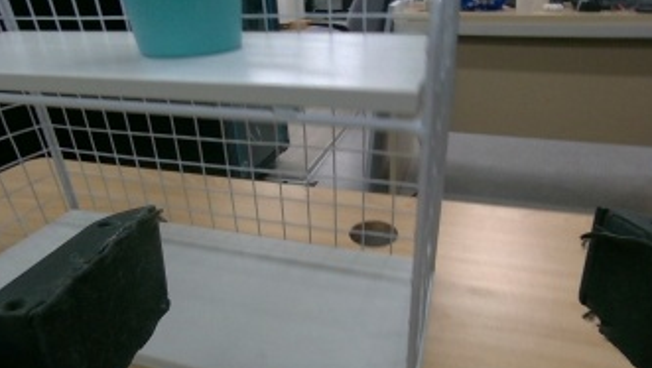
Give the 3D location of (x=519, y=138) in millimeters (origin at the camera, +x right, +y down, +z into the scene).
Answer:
(1115, -261, 2444)

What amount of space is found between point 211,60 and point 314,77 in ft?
0.247

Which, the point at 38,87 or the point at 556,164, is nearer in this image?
the point at 38,87

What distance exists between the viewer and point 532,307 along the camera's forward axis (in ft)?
1.083

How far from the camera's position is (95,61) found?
23.8 centimetres

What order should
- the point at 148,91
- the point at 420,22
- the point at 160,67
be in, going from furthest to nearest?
the point at 420,22
the point at 160,67
the point at 148,91

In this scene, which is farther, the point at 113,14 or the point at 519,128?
the point at 519,128

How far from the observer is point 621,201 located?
1764mm

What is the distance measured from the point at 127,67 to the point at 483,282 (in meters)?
0.309

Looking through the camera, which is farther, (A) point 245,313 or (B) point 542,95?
(B) point 542,95

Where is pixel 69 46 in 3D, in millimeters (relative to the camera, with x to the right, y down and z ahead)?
(-179, -97, 305)

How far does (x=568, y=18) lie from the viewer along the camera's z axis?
1.317m

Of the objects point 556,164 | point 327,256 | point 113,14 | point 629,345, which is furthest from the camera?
point 556,164

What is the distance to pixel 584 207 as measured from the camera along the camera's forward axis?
1.741 meters

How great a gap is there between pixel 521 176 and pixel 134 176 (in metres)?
1.872

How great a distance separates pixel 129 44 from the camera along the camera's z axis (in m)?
0.301

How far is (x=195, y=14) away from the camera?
0.227 m

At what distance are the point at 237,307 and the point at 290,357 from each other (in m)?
0.065

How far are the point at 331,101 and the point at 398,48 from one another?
0.101 m

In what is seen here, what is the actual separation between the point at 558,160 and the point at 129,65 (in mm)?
2336

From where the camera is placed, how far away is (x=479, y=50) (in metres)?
1.459

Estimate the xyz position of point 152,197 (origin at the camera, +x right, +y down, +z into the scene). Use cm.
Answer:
(-21.2, 1.7, 52.9)

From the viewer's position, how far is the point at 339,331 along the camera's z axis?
0.298 m
